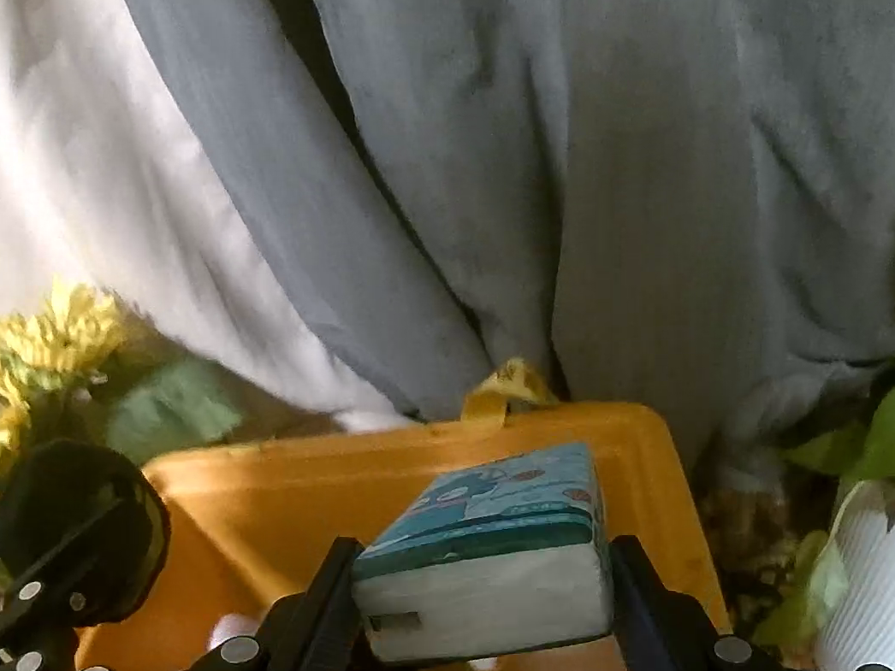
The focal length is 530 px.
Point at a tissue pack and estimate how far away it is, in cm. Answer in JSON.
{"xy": [486, 556], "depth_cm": 9.7}
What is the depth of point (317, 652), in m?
0.080
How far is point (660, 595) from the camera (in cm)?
9.1
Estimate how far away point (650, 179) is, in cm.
19.2
